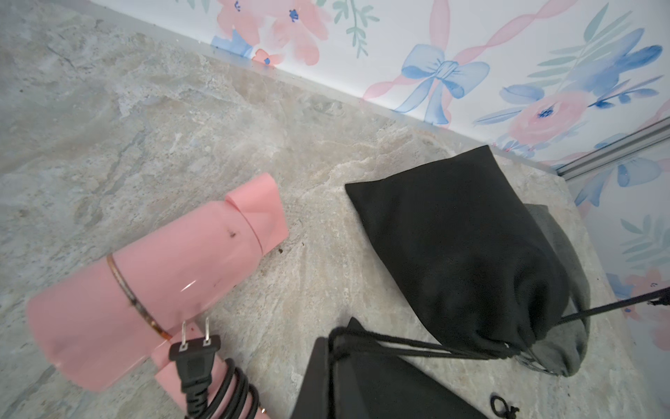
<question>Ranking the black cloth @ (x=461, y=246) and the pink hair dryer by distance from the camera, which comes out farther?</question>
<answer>black cloth</answer>
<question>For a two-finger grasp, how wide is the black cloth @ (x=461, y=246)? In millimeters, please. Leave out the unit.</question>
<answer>160</answer>
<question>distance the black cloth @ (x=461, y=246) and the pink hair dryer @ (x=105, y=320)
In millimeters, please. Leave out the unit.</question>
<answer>279</answer>
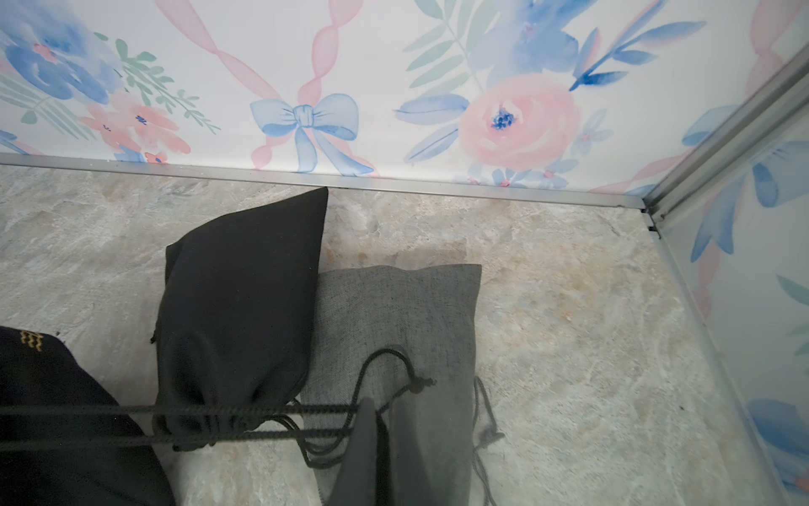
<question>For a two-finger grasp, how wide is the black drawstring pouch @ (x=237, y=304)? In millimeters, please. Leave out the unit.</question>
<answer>135</answer>
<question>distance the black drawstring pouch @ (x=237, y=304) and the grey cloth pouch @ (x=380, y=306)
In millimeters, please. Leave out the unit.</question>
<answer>122</answer>
